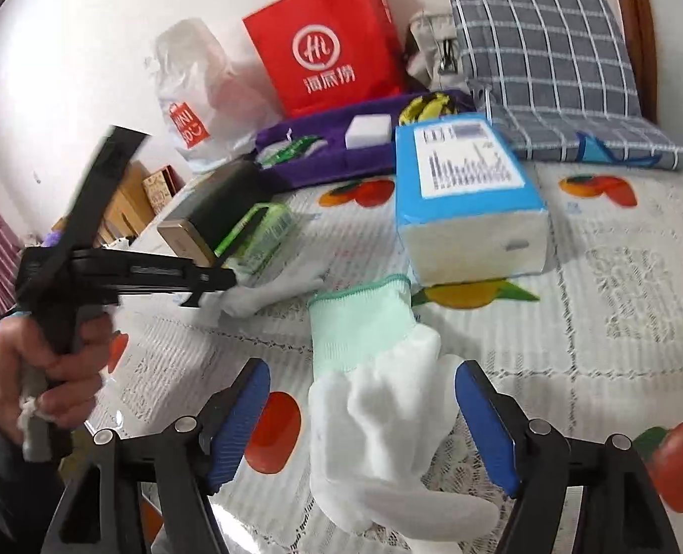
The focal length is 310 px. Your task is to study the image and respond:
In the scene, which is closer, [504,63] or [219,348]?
[219,348]

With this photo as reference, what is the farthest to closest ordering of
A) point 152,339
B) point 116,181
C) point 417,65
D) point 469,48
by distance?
point 417,65
point 469,48
point 152,339
point 116,181

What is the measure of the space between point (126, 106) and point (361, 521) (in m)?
1.165

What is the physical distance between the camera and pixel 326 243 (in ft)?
0.895

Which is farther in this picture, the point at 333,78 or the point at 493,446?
the point at 333,78

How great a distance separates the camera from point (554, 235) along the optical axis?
0.187m

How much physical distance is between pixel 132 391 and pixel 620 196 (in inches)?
19.20

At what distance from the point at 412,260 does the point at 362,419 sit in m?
0.098

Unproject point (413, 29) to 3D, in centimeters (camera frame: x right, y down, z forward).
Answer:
(10.6, -40.0, 36.5)

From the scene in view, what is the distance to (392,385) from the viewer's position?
0.456ft

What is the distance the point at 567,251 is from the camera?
0.571 ft

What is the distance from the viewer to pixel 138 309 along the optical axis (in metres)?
0.322

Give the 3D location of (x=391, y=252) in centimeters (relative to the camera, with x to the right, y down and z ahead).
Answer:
(3.9, -1.9, 23.7)

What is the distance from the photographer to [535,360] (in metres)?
0.137

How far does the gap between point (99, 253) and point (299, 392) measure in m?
0.143

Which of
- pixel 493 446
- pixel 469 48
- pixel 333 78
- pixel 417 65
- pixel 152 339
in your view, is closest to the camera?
pixel 493 446

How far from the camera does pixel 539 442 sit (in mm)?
58

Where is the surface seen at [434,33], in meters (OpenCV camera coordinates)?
(0.137, -0.386, 0.356)

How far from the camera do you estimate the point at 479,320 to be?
168 millimetres

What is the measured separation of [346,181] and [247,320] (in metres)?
0.195

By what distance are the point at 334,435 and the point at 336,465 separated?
0.014m

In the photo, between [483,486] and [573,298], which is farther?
[573,298]

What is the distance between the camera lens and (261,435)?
0.165m
